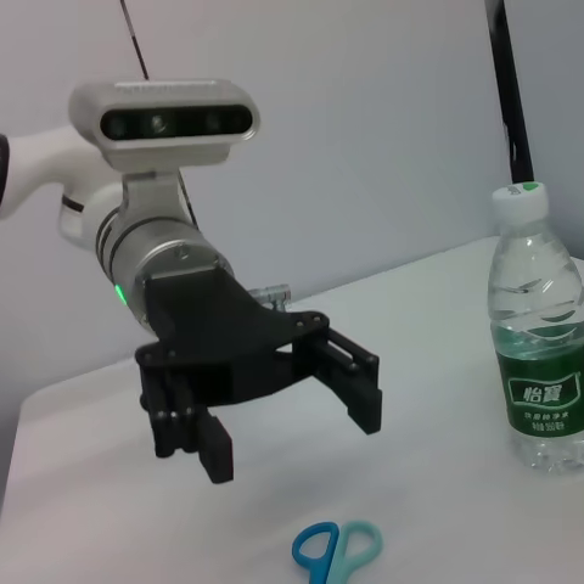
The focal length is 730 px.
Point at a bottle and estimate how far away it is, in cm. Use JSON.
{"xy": [539, 309], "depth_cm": 42.5}
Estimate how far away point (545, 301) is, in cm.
42.4
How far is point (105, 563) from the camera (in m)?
0.47
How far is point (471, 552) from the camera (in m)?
0.41
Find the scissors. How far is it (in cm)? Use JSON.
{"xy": [338, 565], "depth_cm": 41.7}
